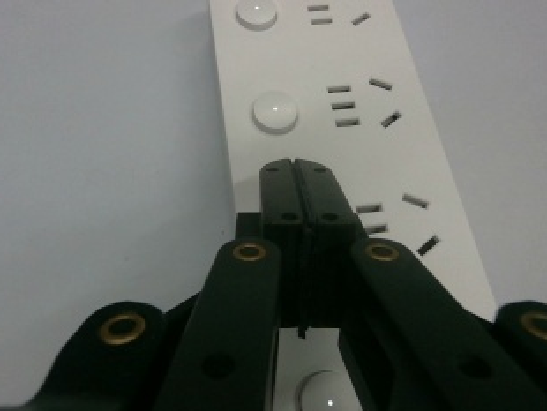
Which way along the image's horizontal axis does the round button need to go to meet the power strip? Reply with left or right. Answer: right
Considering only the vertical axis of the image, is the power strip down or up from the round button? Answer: down
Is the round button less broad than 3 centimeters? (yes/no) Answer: Yes
